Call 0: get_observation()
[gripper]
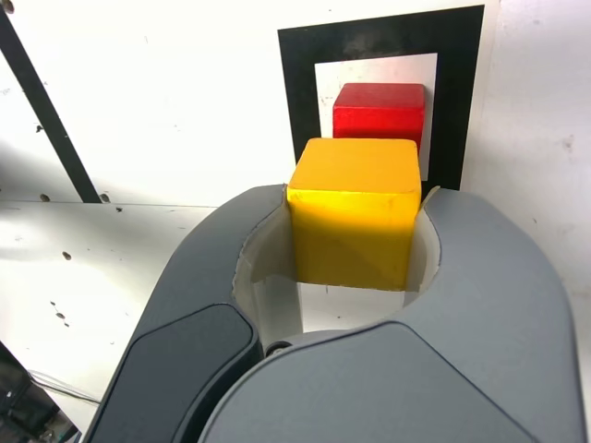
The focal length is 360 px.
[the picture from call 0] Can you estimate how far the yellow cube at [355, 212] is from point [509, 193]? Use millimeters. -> 145
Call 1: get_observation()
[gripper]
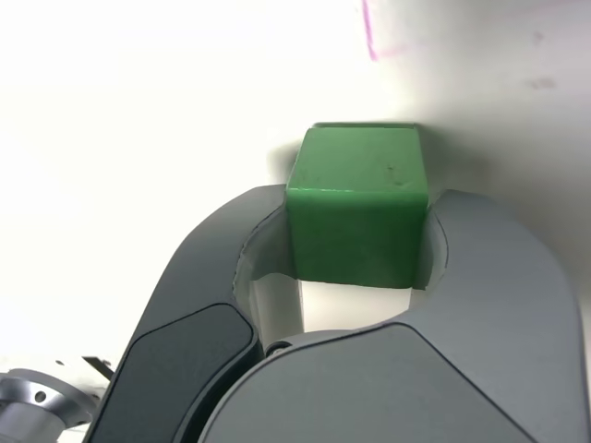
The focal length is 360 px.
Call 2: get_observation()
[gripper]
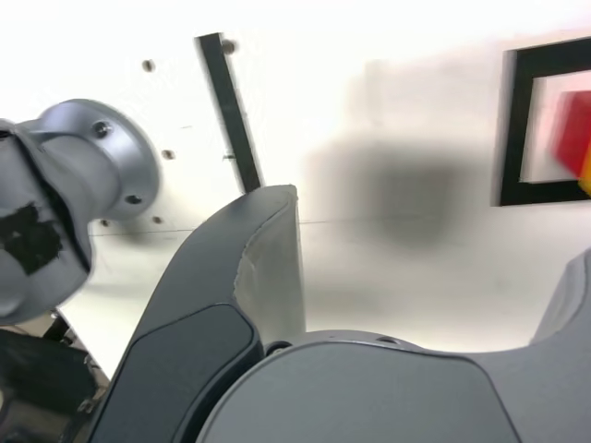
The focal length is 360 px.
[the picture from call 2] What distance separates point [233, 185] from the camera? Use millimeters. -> 294
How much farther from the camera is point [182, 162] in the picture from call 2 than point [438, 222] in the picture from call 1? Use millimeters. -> 204
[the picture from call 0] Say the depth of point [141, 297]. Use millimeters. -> 355
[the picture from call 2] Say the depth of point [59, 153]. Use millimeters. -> 246
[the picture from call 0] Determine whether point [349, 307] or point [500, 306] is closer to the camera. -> point [500, 306]
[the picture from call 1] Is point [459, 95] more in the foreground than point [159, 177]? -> yes
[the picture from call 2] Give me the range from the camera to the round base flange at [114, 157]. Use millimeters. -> 275
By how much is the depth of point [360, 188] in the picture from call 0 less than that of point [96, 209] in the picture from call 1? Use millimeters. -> 92
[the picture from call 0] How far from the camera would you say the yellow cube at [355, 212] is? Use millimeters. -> 104
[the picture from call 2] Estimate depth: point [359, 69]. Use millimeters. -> 230
